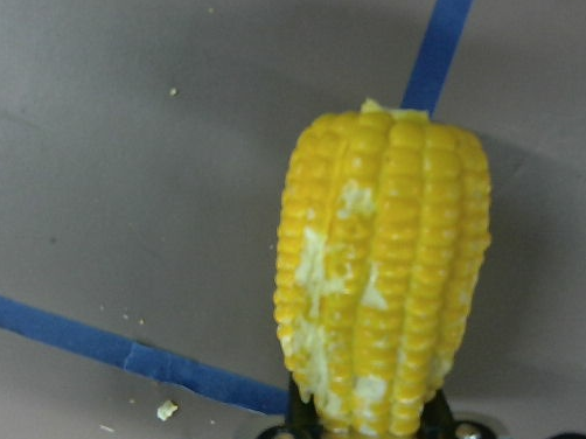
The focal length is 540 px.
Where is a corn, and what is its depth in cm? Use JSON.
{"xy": [385, 238], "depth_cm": 11.2}
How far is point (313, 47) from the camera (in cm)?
15.9
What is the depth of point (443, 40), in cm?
15.8
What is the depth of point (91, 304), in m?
0.17
